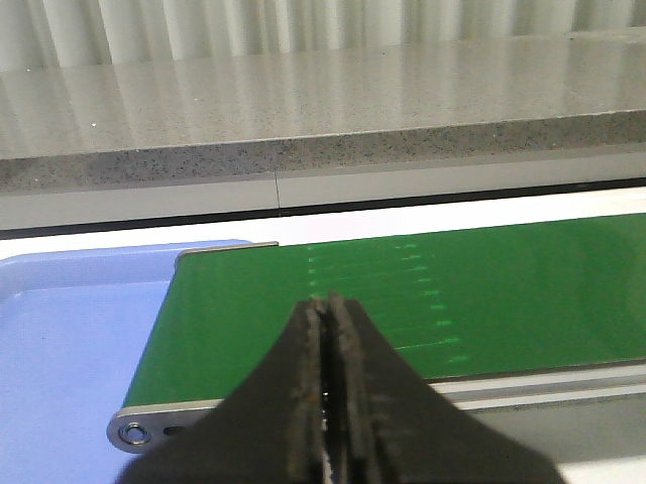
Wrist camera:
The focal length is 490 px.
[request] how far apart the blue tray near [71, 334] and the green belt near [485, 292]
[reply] about 321 mm
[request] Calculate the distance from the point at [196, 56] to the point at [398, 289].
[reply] about 860 mm
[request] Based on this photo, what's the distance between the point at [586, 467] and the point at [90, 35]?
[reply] about 1087 mm
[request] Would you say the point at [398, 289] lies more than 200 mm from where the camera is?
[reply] yes
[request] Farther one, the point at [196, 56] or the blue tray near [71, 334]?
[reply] the point at [196, 56]
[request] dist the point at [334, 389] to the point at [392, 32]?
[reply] about 1013 mm
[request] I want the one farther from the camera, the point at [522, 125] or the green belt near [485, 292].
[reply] the point at [522, 125]
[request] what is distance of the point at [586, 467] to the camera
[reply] about 277 mm
